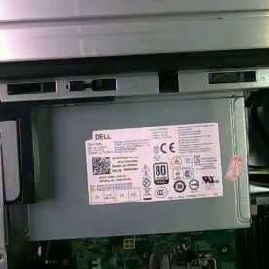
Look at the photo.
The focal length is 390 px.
### I'd like to know the distance between the surface at x=173, y=217 and the green motherboard near x=129, y=252. Answer in m. Format: JSON
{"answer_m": 0.158}

### how far away is the surface at x=3, y=7 from the camera in this shot
Answer in m. Format: JSON
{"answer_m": 0.379}

### Tell me the distance between the camera and the green motherboard near x=129, y=252. Answer in m. Format: JSON
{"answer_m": 0.368}

